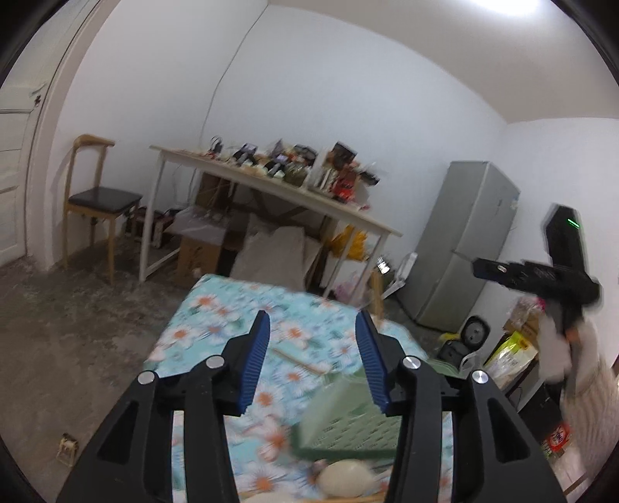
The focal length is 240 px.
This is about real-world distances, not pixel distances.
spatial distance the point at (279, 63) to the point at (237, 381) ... 267 cm
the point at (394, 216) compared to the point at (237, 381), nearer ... the point at (237, 381)
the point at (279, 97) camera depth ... 191 cm
